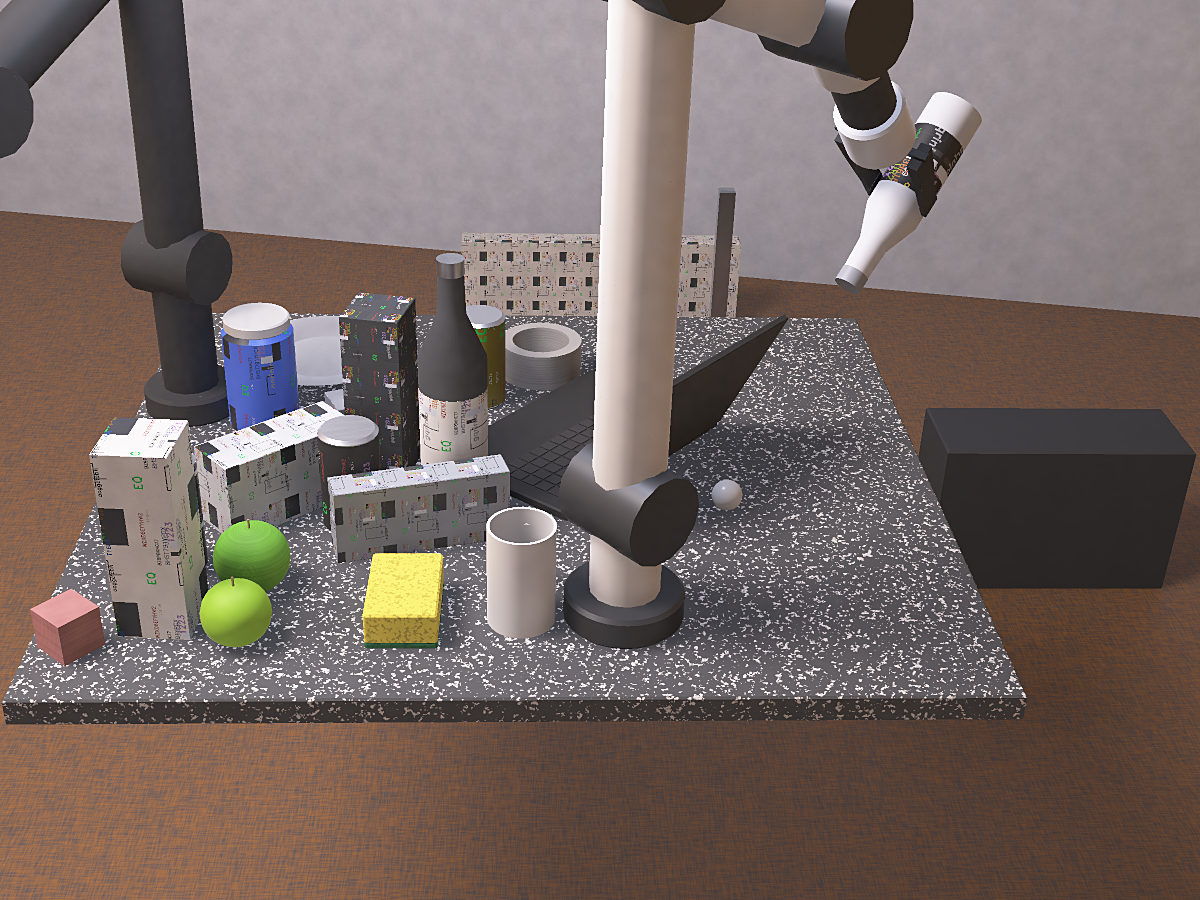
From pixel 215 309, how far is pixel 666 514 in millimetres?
2871

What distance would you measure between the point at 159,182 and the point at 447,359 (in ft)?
1.390

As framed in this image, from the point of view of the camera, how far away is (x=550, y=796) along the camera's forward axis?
8.097 feet

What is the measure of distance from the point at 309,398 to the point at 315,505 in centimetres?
27.6

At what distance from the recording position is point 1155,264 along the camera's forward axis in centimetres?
416.3

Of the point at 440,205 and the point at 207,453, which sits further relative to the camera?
the point at 440,205

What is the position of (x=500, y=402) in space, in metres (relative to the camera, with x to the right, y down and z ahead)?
(-0.128, -0.061, 1.941)

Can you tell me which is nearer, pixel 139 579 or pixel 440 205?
pixel 139 579

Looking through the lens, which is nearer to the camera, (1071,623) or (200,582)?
(200,582)

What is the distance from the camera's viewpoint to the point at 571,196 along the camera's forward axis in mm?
4334

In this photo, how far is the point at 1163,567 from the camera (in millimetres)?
3013

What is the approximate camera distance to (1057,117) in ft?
13.160

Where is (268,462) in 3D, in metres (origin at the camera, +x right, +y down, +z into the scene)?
(-0.360, 0.014, 1.641)

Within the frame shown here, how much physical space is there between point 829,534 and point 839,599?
4.98 inches

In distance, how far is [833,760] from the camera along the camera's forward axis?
2.565 metres

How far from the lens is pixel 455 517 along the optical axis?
5.387 ft

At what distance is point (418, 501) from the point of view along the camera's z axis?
161.7cm
